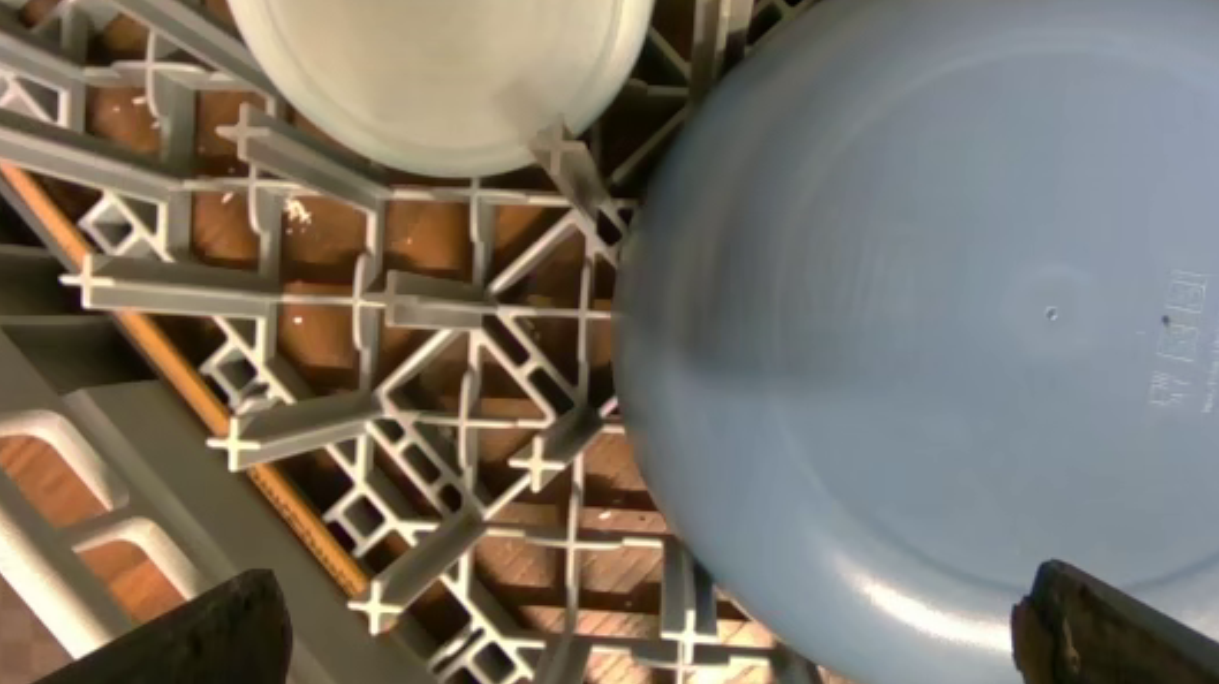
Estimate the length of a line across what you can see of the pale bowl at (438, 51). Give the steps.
Physical span: about 8.9 cm
Opposite edges: (259, 62), (634, 62)
Span in the image = 634 - 259 = 375 px
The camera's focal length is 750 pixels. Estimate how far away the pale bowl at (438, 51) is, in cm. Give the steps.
Depth = focal length * physical span / span in the image = 750 * 8.9 / 375 = 17.8 cm
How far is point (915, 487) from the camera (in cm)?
15.8
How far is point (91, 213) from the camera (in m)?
0.259
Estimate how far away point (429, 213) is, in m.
0.260
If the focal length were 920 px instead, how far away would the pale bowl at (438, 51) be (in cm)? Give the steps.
Depth = focal length * physical span / span in the image = 920 * 8.9 / 375 = 21.8 cm
